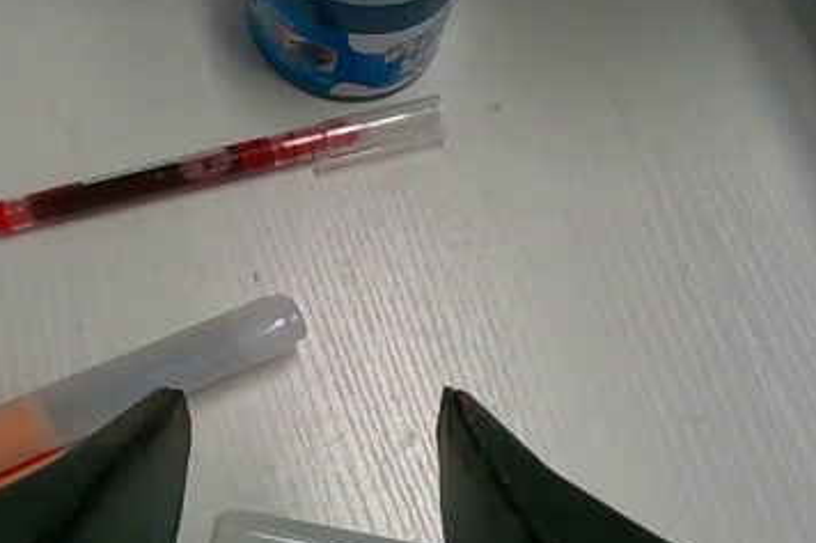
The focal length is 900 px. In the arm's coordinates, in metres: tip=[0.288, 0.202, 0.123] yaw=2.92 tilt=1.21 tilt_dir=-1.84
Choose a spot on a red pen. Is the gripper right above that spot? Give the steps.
Red pen: pixel (406, 127)
Where the gripper would land: (278, 493)
Gap right in the picture ≈ 0.036 m
Gap up in the picture ≈ 0.114 m
Picture right, in the arm's axes = (cos(yaw), sin(yaw)) = (cos(2.92), sin(2.92)) = (-0.976, 0.220)
Picture up, in the arm's axes = (-sin(yaw), cos(yaw)) = (-0.220, -0.976)
Move = gap right × picture right + gap up × picture up = 0.036 × (-0.976, 0.220) + 0.114 × (-0.220, -0.976) = (-0.060, -0.103) m
Target = tip + move = (0.288, 0.202) + (-0.060, -0.103) = (0.228, 0.099) m
Distance to move = √((-0.060)² + (-0.103)²) = 0.119 m
Lined up (within 0.02 m)? 0.119 ≥ 0.02, so no
